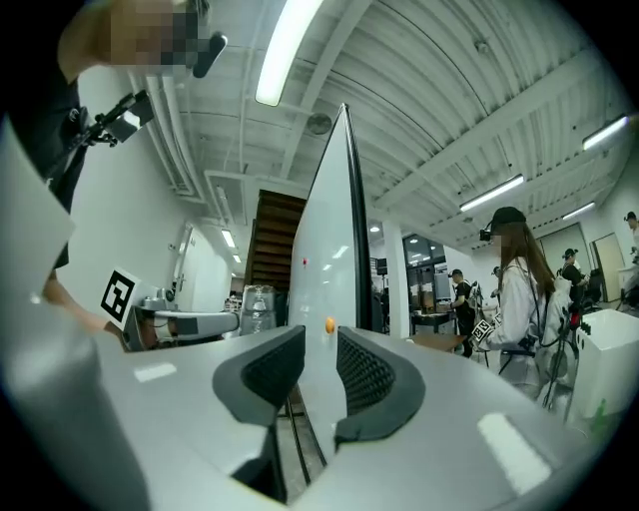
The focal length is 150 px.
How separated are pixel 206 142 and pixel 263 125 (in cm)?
78.6

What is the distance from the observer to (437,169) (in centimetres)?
144.8

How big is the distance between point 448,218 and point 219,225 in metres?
5.047

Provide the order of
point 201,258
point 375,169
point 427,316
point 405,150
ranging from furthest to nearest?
point 201,258 > point 427,316 > point 375,169 > point 405,150

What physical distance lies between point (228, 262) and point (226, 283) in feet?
2.184

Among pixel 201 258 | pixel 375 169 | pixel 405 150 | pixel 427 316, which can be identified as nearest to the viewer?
pixel 405 150

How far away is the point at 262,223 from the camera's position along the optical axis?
8.220 ft

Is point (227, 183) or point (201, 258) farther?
point (201, 258)

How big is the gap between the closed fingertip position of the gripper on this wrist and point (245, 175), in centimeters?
208.7

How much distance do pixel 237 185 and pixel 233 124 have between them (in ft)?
3.399

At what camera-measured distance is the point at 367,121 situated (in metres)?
1.196

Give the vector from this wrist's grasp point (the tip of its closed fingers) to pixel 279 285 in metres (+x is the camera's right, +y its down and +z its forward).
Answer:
(-0.974, 0.707, 3.278)

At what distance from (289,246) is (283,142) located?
1974 millimetres

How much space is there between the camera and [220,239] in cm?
368.4

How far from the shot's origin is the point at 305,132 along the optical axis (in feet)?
4.471

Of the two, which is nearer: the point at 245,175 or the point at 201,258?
the point at 245,175

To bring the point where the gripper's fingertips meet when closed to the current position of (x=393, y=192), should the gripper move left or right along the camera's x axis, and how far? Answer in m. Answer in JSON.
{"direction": "right", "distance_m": 1.126}

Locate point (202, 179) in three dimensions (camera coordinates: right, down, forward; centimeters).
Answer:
(-176.5, -110.1, 175.7)

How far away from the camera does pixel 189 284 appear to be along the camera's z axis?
252.0 cm

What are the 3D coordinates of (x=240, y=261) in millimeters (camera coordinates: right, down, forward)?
(-2443, 262, 4211)

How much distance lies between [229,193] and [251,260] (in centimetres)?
144.7

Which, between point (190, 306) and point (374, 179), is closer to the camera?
point (374, 179)

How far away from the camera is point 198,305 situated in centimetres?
309.4

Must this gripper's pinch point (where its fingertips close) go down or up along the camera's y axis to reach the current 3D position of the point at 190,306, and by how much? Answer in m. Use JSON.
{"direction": "down", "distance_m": 1.135}

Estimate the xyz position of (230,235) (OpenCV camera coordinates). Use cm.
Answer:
(-223.1, -44.7, 334.9)

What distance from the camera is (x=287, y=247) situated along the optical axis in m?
3.082

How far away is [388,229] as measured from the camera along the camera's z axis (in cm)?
256.5
